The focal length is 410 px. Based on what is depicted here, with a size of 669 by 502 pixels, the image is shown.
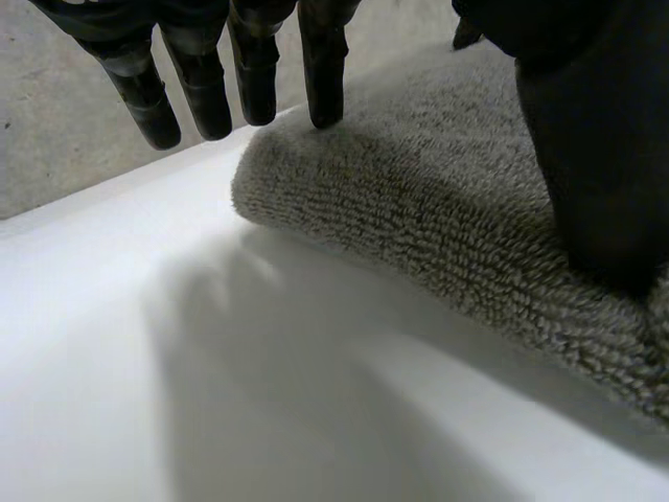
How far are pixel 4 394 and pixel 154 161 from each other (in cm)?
44.2

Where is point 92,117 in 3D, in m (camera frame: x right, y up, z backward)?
(-0.317, 0.178, -0.530)

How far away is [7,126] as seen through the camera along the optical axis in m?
0.489

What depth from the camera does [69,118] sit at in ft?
1.699

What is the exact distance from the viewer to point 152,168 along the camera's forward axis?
531 mm

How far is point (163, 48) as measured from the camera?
54.7cm

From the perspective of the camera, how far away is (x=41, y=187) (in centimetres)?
52.2

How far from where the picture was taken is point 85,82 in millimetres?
515

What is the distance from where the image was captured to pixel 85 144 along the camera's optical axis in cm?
53.4

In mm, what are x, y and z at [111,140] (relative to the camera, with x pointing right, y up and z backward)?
(-302, 153, -548)

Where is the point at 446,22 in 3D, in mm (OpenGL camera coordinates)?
(212, 442, -775)

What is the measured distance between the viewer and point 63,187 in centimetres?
53.4

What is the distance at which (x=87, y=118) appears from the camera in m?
0.527
